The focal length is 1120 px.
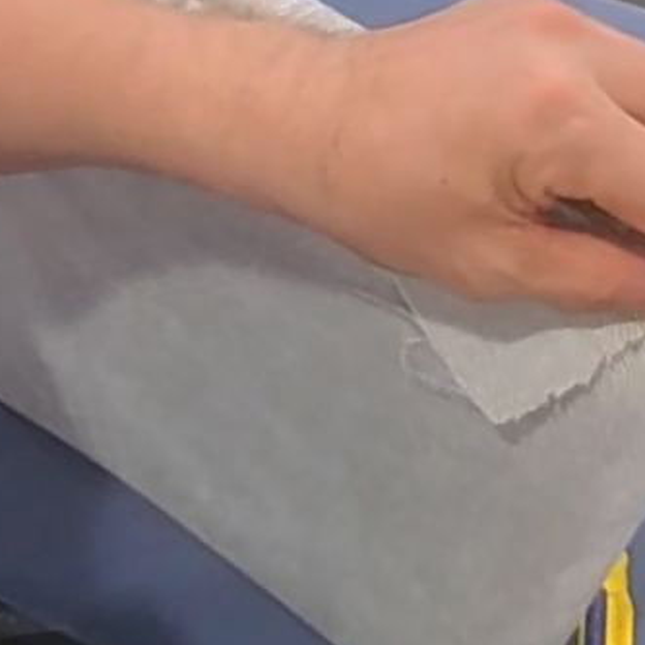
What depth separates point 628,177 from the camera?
0.282m

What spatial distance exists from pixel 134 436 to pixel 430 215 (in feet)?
1.074

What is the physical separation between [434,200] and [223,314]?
6.94 inches

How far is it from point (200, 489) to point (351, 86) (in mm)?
325

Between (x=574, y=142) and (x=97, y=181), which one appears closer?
(x=574, y=142)

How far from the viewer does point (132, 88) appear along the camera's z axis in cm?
32.4

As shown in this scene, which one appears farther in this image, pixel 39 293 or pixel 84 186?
pixel 39 293

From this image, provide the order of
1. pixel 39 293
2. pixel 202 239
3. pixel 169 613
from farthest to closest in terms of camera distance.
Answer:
pixel 169 613, pixel 39 293, pixel 202 239

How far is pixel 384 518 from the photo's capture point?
0.482 meters

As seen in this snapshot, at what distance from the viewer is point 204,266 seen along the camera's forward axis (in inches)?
17.43

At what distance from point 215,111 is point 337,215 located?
0.155ft

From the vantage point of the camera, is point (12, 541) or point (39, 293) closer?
point (39, 293)

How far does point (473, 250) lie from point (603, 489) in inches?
5.24

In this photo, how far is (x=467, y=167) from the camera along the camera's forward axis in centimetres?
28.8

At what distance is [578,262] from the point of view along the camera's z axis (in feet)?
1.029

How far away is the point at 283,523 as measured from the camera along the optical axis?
1.813 feet

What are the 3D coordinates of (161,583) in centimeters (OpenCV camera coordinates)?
(-8.8, 14.5, 66.3)

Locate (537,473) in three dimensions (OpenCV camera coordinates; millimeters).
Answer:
(77, 53, 402)

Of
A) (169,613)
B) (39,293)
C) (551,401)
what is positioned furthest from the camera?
(169,613)

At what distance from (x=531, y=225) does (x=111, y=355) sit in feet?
0.947

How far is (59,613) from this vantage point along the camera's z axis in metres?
0.661

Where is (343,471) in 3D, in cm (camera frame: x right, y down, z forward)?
(1.0, 6.1, 48.0)

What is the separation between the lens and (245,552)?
24.29 inches
